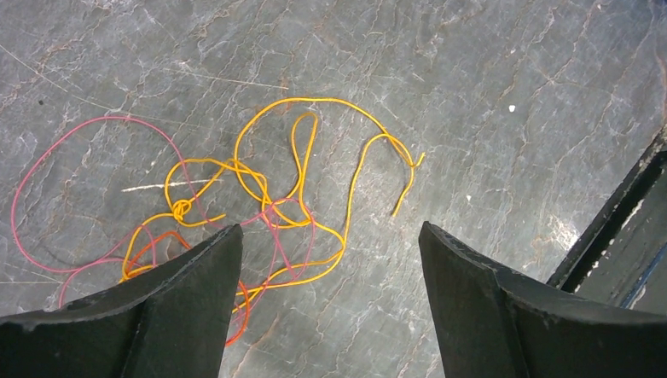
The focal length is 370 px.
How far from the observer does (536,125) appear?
0.36 metres

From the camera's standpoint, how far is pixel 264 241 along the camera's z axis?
0.29 metres

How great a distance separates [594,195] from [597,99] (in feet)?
0.33

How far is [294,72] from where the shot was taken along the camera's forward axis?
296 millimetres

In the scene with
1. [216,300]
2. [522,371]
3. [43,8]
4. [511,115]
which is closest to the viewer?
[522,371]

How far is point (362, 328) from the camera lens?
314 mm

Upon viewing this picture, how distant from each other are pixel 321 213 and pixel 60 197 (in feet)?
0.61

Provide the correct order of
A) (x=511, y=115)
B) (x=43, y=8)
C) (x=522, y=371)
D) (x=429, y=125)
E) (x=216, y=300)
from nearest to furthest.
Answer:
(x=522, y=371), (x=216, y=300), (x=43, y=8), (x=429, y=125), (x=511, y=115)

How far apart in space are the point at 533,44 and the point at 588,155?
12.9 centimetres

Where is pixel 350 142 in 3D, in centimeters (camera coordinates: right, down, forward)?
(1.4, -3.9, 30.9)

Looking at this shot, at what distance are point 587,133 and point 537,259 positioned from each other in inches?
5.61

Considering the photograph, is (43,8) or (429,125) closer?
(43,8)

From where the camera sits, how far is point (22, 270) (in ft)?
0.82

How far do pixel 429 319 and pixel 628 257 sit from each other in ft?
0.80

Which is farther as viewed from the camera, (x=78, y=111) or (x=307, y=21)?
(x=307, y=21)

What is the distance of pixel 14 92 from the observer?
0.810ft

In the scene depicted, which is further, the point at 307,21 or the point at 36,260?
the point at 307,21

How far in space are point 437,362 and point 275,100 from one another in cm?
27.1

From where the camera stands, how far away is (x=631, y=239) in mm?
391

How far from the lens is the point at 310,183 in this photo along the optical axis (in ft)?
0.98

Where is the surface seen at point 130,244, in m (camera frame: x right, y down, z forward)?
(-0.147, 0.040, 0.264)

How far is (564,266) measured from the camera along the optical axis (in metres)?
0.37

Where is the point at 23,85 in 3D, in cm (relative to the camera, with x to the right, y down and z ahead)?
(-21.1, -7.0, 24.8)
